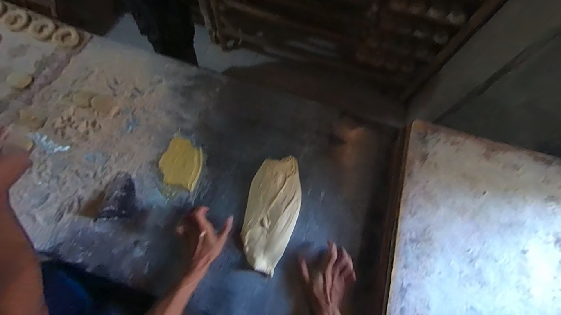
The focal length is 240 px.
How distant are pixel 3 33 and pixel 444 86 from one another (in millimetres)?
1969

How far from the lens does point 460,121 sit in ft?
3.670

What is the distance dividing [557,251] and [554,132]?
1.323ft

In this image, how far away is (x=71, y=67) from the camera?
761mm

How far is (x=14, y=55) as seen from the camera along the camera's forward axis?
30.03 inches

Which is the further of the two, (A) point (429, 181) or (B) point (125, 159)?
(B) point (125, 159)

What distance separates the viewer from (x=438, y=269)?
0.531 metres

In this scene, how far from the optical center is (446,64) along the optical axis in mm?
1423

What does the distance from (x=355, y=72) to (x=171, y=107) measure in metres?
1.468

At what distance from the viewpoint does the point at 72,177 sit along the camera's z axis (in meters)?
0.652

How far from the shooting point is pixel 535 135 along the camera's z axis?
795mm

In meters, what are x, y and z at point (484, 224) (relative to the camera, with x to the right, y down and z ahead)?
(0.481, 0.159, 0.570)

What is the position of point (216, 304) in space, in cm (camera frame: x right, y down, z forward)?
(-14.9, 34.3, 56.3)

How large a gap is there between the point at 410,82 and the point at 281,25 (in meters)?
1.028

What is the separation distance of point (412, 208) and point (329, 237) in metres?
0.209

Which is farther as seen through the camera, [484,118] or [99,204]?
[484,118]

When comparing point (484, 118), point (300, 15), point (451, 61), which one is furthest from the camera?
point (300, 15)

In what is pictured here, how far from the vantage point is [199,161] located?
0.663 metres

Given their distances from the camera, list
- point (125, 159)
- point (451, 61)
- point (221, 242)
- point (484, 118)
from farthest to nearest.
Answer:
point (451, 61) > point (484, 118) > point (125, 159) > point (221, 242)

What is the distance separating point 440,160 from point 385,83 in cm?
126.7

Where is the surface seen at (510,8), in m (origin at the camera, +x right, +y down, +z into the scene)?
(1.043, -0.674, 1.093)

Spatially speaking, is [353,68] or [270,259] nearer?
[270,259]

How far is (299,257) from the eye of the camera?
1.933ft
